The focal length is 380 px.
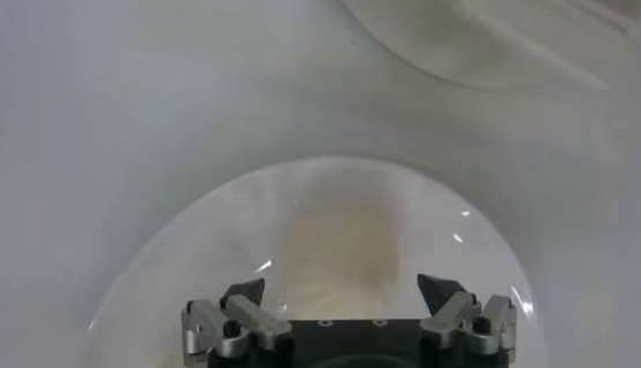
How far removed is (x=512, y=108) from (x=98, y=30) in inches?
11.80

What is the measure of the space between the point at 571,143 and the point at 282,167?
0.812 feet

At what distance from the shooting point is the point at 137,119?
9.48 inches

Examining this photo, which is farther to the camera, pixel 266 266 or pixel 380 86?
pixel 380 86

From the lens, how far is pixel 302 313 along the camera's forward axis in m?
0.251

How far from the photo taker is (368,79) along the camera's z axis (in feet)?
0.904

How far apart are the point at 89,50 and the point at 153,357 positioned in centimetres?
19.1

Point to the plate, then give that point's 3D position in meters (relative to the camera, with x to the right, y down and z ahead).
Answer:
(187, 244), at (-0.079, 0.036, 0.224)

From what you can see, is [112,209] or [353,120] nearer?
[112,209]

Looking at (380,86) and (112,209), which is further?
(380,86)

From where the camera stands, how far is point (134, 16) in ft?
0.800

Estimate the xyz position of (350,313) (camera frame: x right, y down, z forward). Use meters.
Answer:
(0.021, 0.090, 0.259)

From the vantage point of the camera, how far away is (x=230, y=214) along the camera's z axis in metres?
0.230

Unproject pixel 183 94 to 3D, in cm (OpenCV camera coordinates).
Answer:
(-8.8, -5.7, 24.8)

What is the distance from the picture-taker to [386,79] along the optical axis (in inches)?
10.96

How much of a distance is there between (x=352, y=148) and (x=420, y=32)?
0.282 ft

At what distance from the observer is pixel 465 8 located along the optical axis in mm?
145

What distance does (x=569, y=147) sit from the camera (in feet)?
1.019
